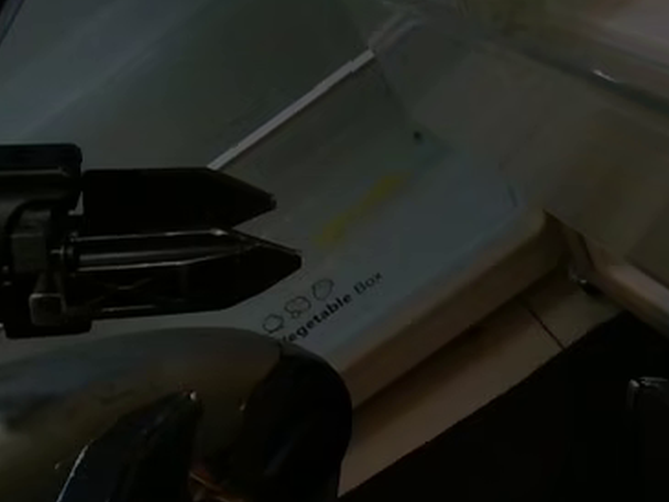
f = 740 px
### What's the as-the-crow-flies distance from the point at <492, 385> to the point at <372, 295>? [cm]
Around 12.4 cm, point to point.

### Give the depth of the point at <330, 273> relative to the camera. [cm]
57.6 cm or so.

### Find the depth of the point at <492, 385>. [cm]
Maybe 59.1 cm.

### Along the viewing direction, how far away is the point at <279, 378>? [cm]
I'd estimate 38.2 cm.

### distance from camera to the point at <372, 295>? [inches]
Approximately 22.4 in.

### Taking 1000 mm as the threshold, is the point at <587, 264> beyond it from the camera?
No.

